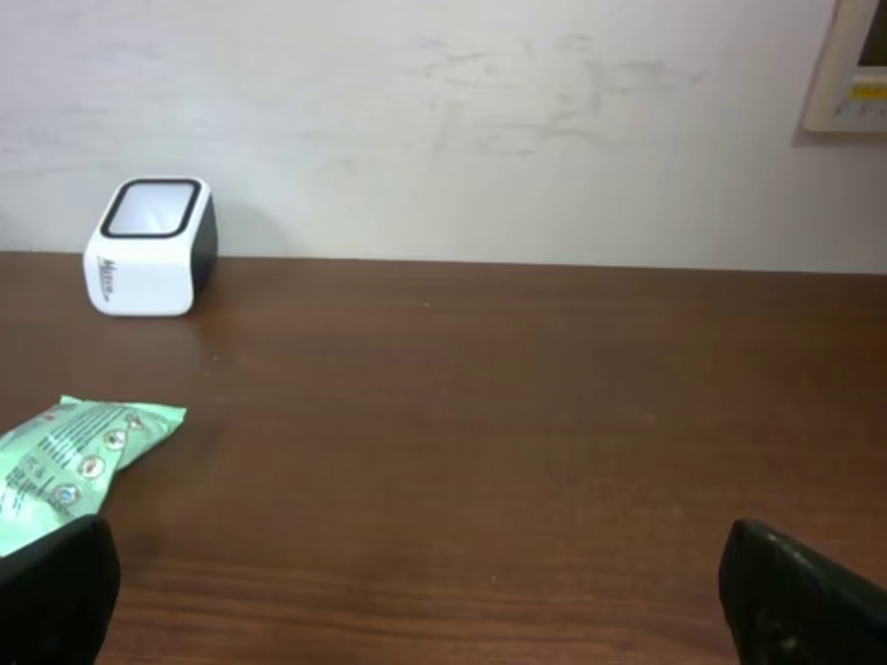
The sideways correction needed to align the end effector with the pale green printed plastic packet is 17.1 cm left.
From the viewpoint of this photo, the pale green printed plastic packet is 26.8 cm away.
